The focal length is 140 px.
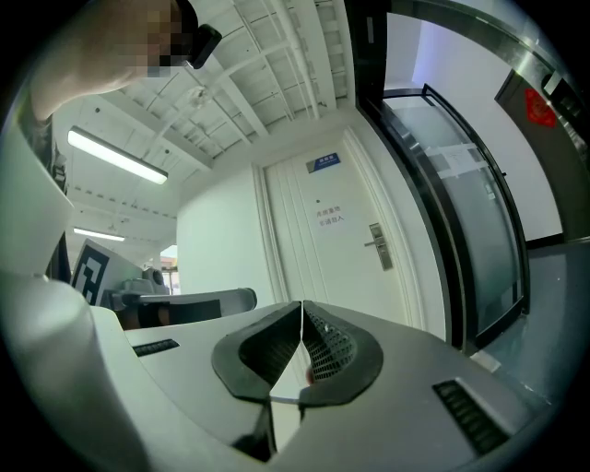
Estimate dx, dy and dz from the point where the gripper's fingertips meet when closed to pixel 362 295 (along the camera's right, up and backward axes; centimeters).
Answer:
(45.9, -36.7, -76.0)

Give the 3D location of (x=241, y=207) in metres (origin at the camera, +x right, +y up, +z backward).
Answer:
(-0.537, 0.257, -1.266)

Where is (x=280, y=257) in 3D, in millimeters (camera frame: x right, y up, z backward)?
(-132, -184, -1097)

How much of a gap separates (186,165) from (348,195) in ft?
6.941

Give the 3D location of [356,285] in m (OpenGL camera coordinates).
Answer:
(0.410, -0.352, -0.893)

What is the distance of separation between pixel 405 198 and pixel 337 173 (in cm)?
55.6

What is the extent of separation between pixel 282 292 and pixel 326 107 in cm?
191.6

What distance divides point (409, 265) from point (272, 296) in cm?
100.3

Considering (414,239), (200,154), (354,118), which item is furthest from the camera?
(200,154)

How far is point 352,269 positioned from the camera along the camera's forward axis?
3.021 ft

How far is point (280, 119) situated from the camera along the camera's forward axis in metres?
1.364

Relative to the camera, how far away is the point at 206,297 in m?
0.089

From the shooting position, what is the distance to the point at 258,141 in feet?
4.554

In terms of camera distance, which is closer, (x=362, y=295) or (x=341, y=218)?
(x=362, y=295)

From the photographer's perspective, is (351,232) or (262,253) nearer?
(351,232)

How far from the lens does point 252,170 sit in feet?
4.203

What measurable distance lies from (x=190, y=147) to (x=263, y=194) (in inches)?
46.46

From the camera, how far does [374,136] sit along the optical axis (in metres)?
0.992

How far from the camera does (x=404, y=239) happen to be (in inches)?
31.16

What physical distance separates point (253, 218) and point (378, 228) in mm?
1014

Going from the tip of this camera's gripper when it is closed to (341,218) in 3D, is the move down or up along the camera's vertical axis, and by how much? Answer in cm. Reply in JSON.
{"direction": "up", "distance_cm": 17.0}

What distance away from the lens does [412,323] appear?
2.230 feet

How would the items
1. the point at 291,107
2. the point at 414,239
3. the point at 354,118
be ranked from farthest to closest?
the point at 291,107
the point at 354,118
the point at 414,239

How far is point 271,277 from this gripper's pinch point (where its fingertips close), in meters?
0.985

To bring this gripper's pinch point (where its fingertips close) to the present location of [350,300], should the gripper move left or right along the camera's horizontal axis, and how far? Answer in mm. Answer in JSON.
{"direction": "right", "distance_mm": 380}

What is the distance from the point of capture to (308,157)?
118.2 cm

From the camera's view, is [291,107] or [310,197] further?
[291,107]
